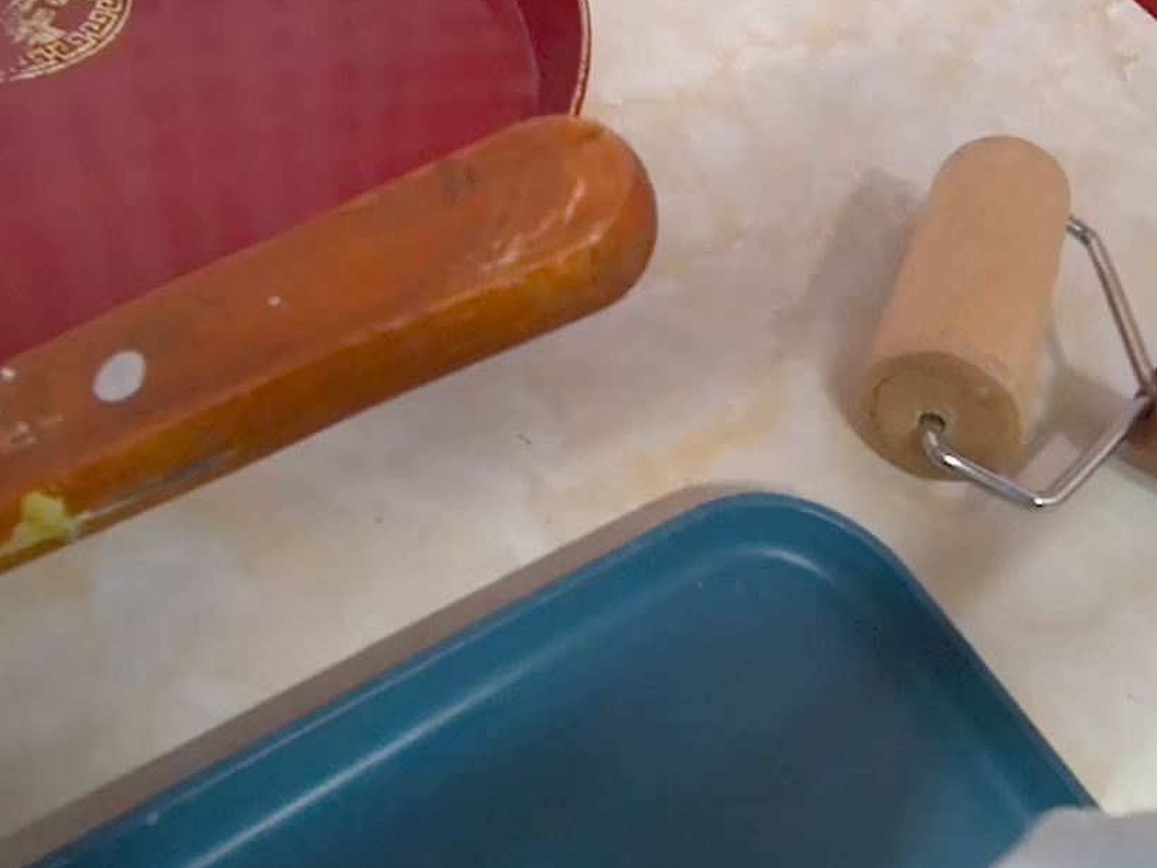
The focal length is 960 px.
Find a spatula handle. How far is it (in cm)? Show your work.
Position in the image: (502, 240)
Edges: (180, 278), (259, 456)
Size in pixels = sqrt((259 - 180)**2 + (456 - 278)**2) = 195 px
Actual size ~ 2.4 cm
Distance from the camera = focal length * actual size / size in pixels = 960 * 2.4 / 195 = 11.8 cm
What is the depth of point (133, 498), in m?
0.12
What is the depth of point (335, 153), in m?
0.24
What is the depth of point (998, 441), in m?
0.22
